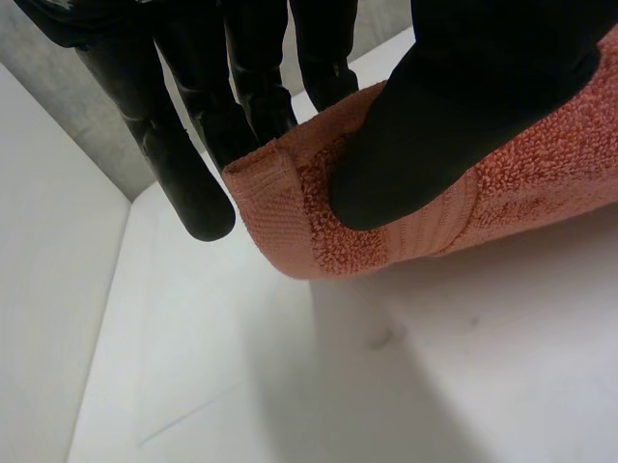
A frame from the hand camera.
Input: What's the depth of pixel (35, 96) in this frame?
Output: 0.60m
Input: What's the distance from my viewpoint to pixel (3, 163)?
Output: 0.43m
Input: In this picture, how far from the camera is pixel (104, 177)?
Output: 0.66m
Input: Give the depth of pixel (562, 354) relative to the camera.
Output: 0.18m
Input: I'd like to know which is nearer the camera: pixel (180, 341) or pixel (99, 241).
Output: pixel (180, 341)
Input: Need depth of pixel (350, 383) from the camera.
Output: 0.23m
